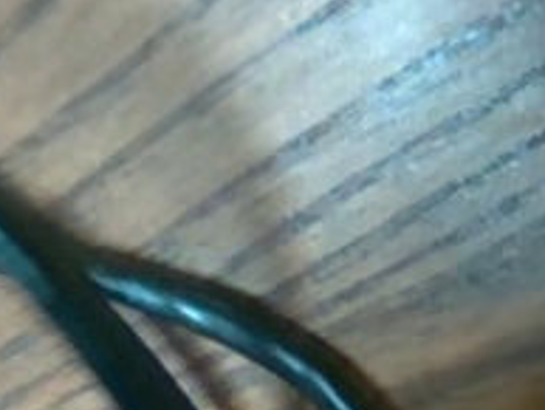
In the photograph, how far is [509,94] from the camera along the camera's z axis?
0.269 ft

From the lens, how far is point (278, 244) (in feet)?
0.31

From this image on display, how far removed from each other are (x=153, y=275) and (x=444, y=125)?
0.04 m

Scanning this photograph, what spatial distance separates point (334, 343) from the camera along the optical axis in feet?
0.31

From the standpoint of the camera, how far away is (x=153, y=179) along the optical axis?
98 mm

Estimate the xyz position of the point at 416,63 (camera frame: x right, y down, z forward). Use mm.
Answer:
(13, -13, 85)

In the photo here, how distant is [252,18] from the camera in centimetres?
9.0

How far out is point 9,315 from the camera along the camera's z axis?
0.359 ft

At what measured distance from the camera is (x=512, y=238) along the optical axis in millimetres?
84

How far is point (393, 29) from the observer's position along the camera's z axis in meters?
0.09

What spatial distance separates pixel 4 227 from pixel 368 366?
4.4 centimetres

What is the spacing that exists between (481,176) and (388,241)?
0.01m

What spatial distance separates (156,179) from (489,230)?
3.5 centimetres

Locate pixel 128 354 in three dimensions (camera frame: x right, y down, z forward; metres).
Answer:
(-0.016, 0.016, 0.099)

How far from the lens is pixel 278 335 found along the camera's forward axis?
0.311ft

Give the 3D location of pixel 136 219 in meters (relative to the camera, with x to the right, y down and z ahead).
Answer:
(-0.015, 0.002, 0.100)
